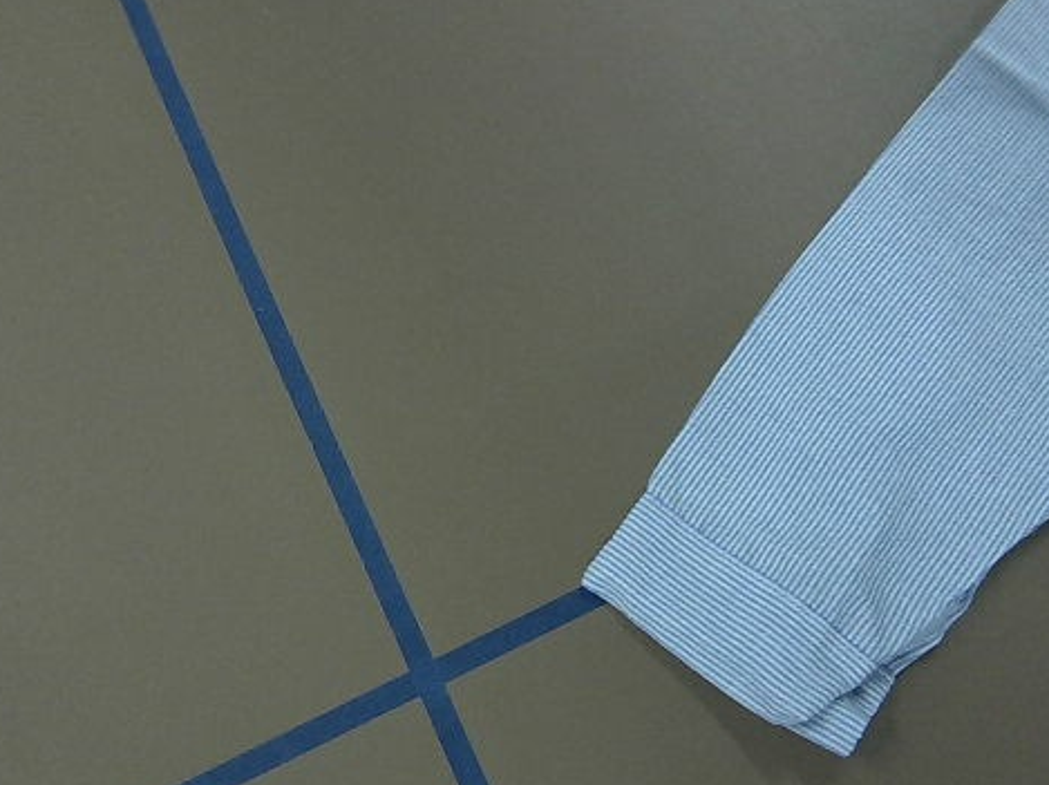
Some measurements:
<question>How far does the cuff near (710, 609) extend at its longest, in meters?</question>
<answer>roughly 0.114 m</answer>
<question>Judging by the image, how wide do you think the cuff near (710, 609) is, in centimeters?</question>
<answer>roughly 4.3 cm</answer>
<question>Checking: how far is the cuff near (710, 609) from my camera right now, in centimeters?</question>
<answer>roughly 39.1 cm</answer>
